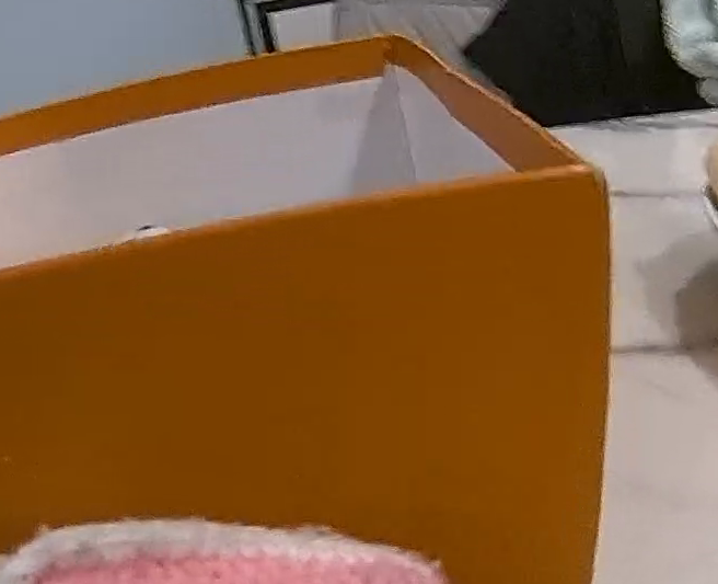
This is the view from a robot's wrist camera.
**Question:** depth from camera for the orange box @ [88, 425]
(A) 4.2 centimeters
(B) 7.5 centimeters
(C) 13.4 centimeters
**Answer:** C

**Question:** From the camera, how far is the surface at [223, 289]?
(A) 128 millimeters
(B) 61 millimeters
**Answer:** A

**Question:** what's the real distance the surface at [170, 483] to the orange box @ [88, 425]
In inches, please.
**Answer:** 0.7 inches

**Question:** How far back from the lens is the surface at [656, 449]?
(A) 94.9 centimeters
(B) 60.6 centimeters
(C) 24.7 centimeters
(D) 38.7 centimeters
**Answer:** C

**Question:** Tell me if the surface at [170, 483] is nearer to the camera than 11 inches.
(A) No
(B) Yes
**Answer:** B

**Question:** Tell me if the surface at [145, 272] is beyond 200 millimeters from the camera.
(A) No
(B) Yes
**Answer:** A

